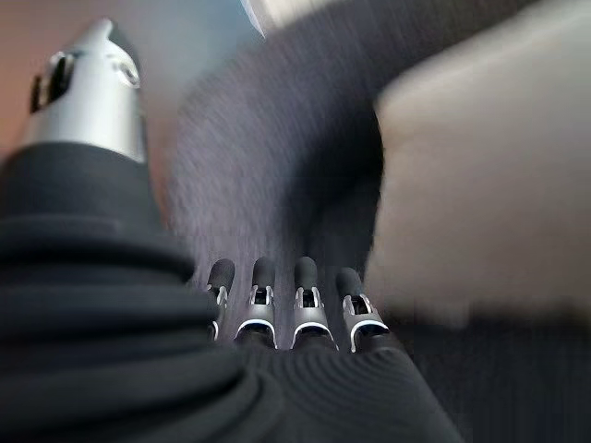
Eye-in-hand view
Input: Estimate how far the point at (530, 184) lies from the point at (202, 68) in the physical scene.
a: 619 mm
b: 1126 mm
c: 2049 mm
d: 340 mm
Output: a
Input: How far is the point at (539, 137) to the point at (524, 160)?
a: 11 mm
b: 23 mm
c: 50 mm
d: 5 mm
Output: b
Input: What's the camera depth reading for the point at (259, 16)?
a: 357 mm
b: 630 mm
Output: b
